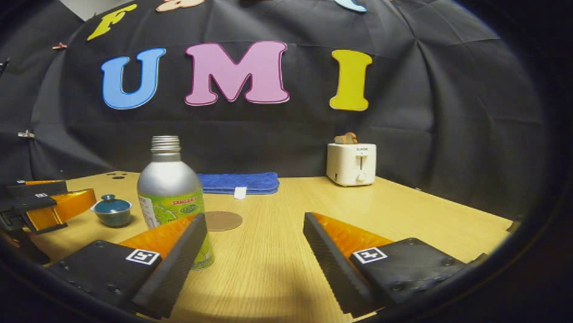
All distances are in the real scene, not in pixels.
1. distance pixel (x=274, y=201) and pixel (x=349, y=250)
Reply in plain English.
About 15.5 inches apart.
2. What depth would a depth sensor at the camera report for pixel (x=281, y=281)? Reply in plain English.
The depth is 7.5 inches.
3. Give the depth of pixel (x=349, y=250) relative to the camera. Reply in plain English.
Roughly 3.9 inches from the viewpoint.
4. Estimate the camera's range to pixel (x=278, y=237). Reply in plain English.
Looks like 12.0 inches.
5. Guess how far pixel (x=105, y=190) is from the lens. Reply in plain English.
Maybe 16.0 inches.
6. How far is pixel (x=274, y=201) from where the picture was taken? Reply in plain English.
Somewhere near 18.9 inches.
